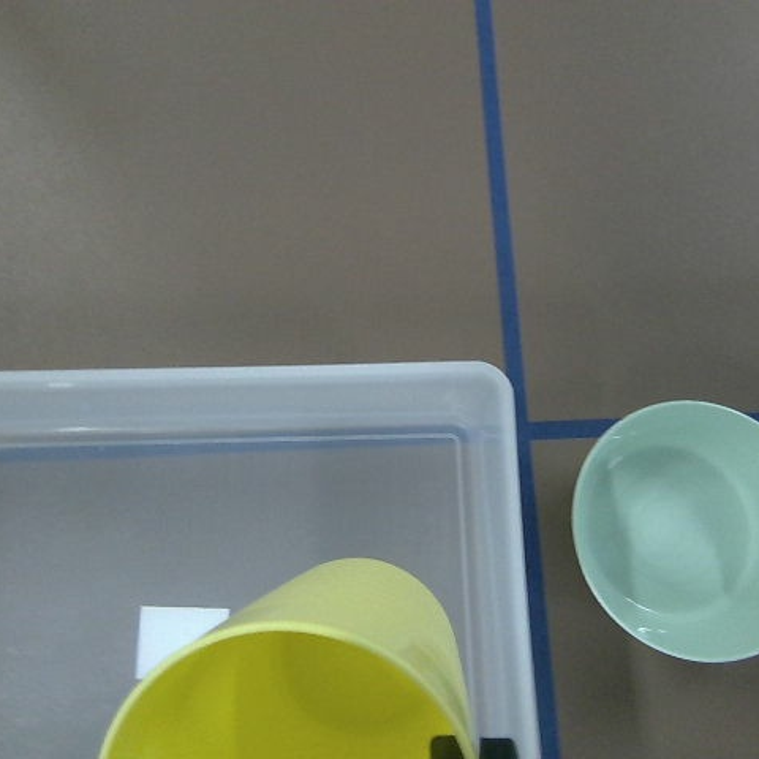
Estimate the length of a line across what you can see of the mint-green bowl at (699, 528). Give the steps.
Actual size: about 12.1 cm
Edge pixels: (700, 402), (700, 660)
Size in the image = 660 - 402 = 258 px
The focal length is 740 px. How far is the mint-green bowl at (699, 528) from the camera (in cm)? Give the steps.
Distance = focal length * actual size / size in the image = 740 * 12.1 / 258 = 34.7 cm
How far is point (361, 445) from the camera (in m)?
0.375
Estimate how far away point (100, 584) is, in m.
0.366
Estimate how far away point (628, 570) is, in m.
0.365
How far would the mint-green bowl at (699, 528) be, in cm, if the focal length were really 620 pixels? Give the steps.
Distance = focal length * actual size / size in the image = 620 * 12.1 / 258 = 29.1 cm
